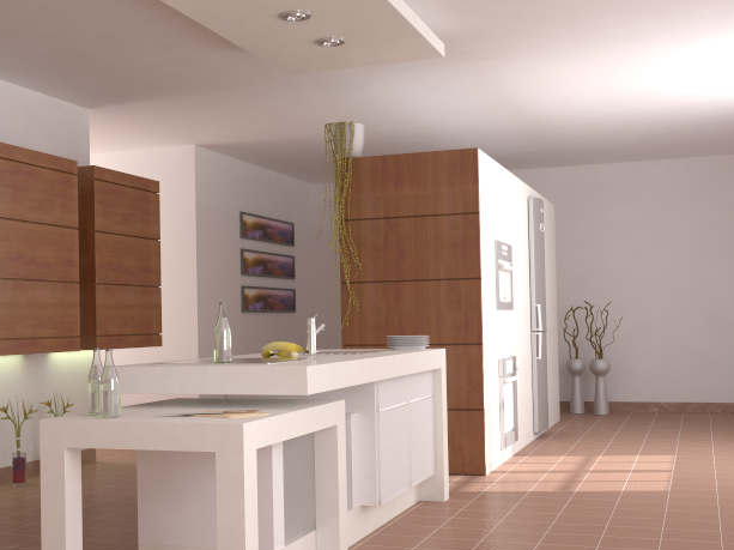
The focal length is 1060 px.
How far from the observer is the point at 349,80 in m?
6.87

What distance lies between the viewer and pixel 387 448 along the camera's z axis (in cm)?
473

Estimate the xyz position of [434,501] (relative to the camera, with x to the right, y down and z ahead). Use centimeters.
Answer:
(35, 119, 560)

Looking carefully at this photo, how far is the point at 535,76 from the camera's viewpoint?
22.8ft

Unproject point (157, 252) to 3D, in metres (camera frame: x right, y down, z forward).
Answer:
(-1.51, -0.17, 7.57)

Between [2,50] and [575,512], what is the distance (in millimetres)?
3910

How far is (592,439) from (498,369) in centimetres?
180

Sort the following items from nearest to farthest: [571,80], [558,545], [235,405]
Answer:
1. [235,405]
2. [558,545]
3. [571,80]

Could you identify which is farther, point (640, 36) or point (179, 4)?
point (640, 36)

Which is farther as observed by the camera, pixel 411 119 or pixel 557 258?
pixel 557 258

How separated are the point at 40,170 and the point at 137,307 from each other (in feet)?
4.61

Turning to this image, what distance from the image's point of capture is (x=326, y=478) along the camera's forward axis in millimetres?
4082

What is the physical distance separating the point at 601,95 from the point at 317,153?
9.84ft

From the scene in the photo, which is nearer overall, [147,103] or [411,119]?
[147,103]

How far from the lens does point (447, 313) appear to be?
6.62m

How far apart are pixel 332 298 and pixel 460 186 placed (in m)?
5.34

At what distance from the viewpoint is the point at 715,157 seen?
10.7m

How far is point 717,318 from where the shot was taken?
420 inches

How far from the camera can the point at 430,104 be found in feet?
25.4

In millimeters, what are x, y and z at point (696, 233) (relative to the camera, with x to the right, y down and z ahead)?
(3205, -406, 10752)

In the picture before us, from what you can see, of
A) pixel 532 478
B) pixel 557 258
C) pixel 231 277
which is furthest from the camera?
pixel 557 258

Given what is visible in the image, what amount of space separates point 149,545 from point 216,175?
5.98 meters

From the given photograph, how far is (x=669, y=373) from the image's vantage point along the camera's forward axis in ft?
35.4
